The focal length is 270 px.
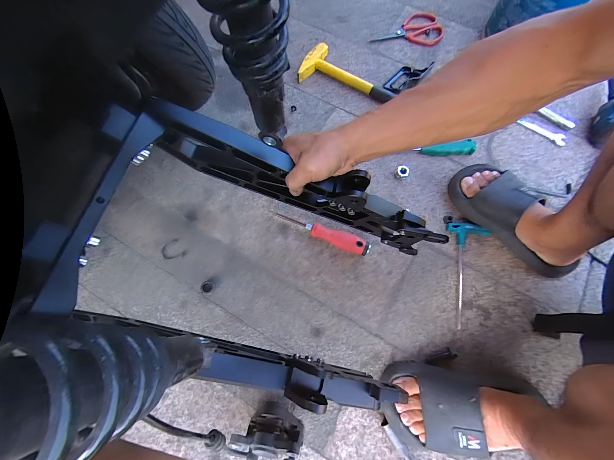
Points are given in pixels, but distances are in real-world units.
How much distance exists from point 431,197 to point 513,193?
0.442ft

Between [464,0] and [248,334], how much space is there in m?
1.006

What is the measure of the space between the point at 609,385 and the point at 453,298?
308mm

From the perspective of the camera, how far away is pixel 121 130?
0.263 meters

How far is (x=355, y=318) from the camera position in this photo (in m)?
0.475

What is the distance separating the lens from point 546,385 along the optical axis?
0.441 m

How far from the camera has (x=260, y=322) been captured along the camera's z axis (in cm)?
47.5

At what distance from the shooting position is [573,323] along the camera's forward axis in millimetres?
370

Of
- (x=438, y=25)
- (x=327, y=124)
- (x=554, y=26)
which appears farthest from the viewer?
(x=438, y=25)

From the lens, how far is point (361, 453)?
1.355ft

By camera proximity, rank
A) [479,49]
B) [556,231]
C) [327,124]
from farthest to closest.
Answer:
1. [327,124]
2. [556,231]
3. [479,49]

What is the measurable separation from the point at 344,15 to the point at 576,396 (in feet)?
2.796

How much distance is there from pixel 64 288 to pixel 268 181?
236 millimetres

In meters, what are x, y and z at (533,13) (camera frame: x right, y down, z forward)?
(0.453, -0.433, 0.533)

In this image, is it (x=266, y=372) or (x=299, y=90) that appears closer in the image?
(x=266, y=372)

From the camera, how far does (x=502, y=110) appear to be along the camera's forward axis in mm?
269

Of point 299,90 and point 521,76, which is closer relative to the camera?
point 521,76

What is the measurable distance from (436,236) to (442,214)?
20.2cm

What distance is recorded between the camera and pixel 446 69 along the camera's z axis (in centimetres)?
27.6

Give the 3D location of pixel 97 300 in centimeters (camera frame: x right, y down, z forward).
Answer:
(-38.0, 12.8, 48.3)

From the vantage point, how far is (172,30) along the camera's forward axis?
1.155ft

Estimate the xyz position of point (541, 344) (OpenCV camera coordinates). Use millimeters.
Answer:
(406, 199, 460)

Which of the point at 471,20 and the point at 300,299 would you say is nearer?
the point at 300,299
